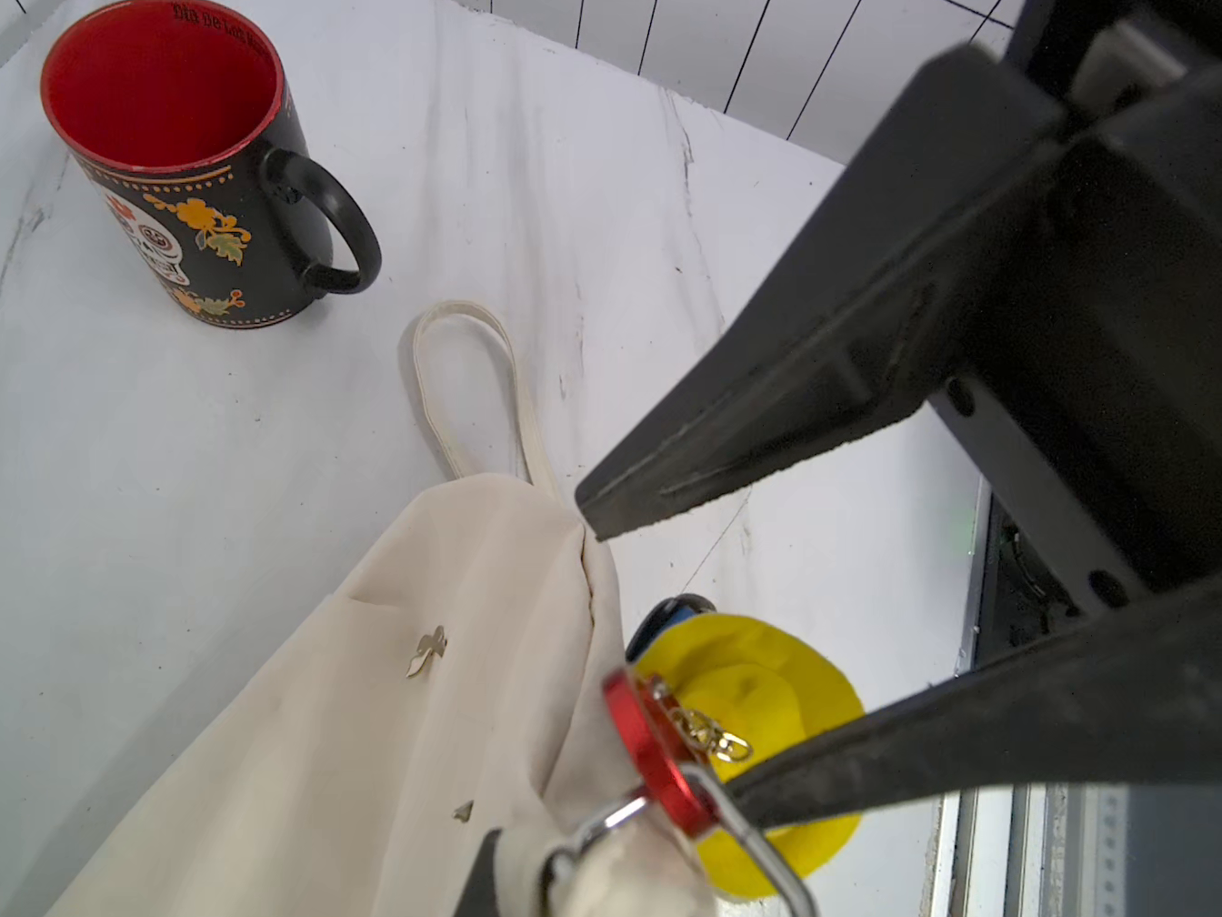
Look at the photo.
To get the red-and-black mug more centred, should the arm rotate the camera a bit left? yes
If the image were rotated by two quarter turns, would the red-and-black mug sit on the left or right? right
